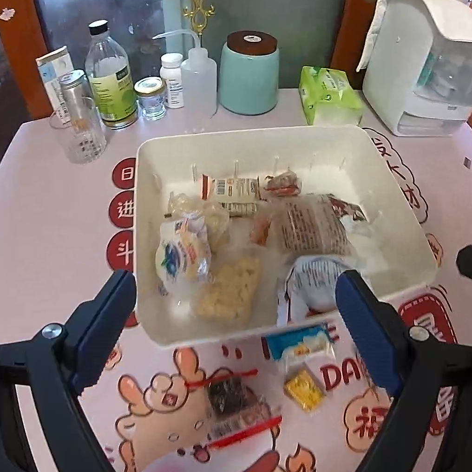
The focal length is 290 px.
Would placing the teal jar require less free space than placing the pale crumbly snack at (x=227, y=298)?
no
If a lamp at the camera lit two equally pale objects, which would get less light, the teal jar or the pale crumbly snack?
the teal jar
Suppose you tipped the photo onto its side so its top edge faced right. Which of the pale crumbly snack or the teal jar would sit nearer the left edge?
the pale crumbly snack
